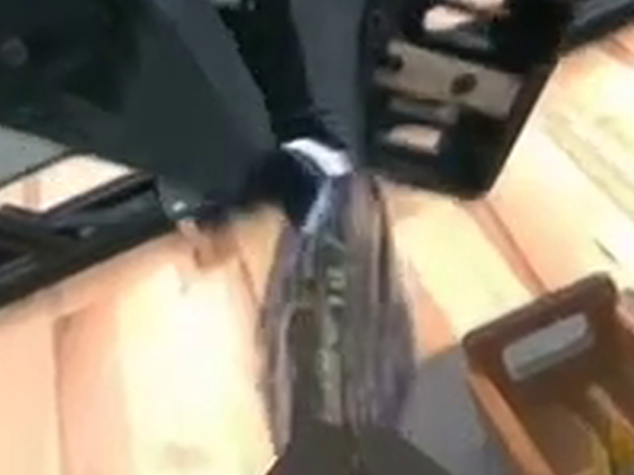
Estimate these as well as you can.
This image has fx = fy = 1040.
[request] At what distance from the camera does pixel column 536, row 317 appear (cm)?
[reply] 44.7 cm
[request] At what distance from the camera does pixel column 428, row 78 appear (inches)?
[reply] 9.7 in
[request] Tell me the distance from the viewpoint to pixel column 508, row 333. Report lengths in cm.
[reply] 44.7 cm
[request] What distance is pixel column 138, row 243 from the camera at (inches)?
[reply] 28.7 in
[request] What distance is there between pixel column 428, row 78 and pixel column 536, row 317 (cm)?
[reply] 22.3 cm
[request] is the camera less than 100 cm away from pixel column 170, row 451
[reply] Yes
